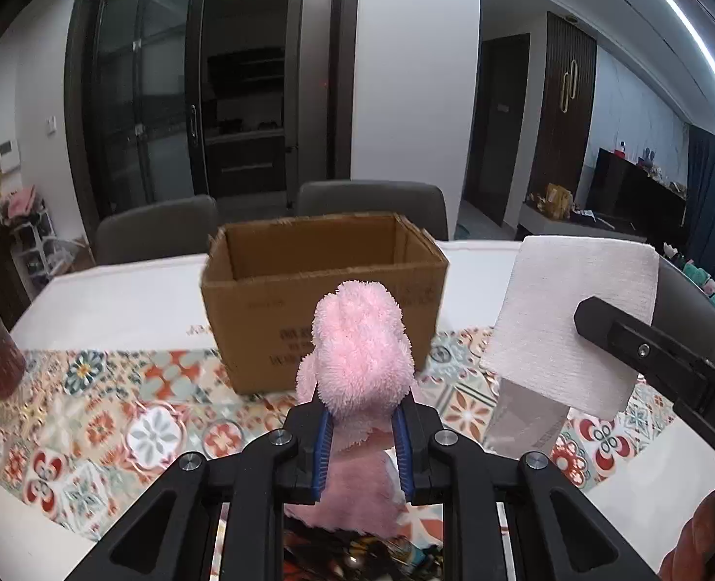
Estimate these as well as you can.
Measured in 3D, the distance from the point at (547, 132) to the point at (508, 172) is 68.3 centimeters.
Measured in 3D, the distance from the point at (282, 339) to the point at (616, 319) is 26.2 centimeters.
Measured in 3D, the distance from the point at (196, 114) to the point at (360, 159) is 84.3 centimeters.
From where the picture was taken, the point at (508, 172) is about 260.2 centimeters away.
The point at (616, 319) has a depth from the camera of 8.9 centimeters.
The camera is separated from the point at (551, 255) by 12.6 centimeters.
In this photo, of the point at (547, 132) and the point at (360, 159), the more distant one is the point at (547, 132).
